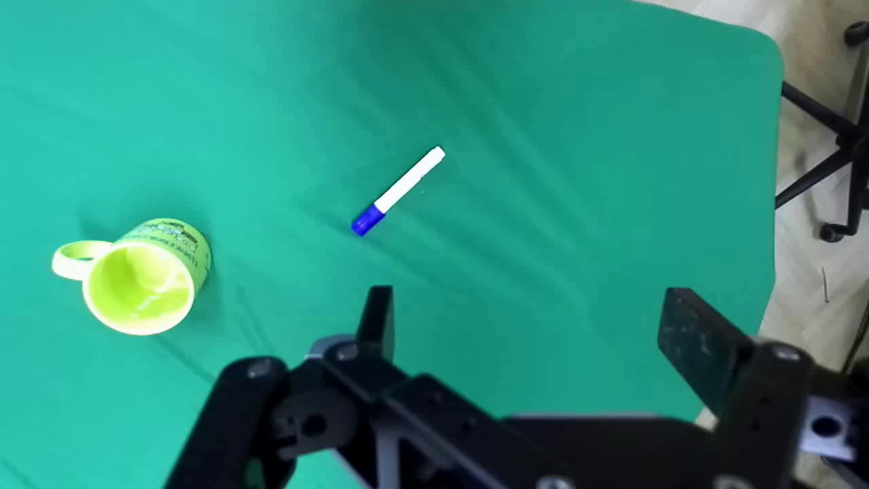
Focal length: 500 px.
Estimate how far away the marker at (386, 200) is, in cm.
55.0
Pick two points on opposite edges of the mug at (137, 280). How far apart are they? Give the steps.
True size ≈ 9.1 cm
Edge pixels: (124, 235), (152, 333)
Size in pixels = √((152 − 124)² + (333 − 235)²) = 102 px
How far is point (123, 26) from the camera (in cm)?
45.7
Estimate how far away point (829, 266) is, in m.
1.665
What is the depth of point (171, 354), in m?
0.551
